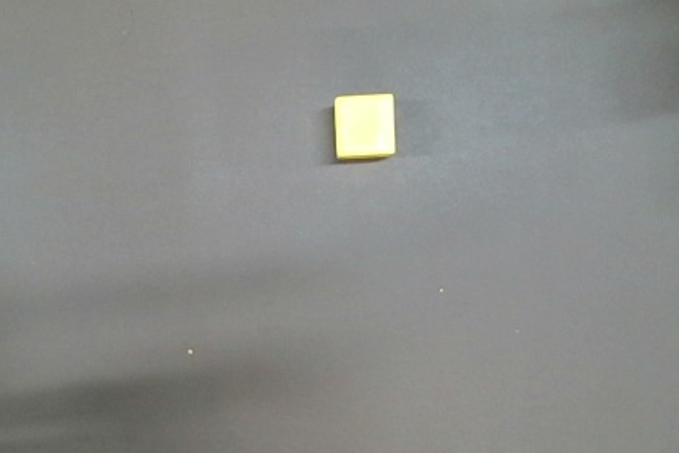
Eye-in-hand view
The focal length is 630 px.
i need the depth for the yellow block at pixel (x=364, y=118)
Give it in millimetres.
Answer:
About 514 millimetres from the camera.
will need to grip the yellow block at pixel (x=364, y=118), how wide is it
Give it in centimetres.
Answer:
Around 4.6 centimetres across.
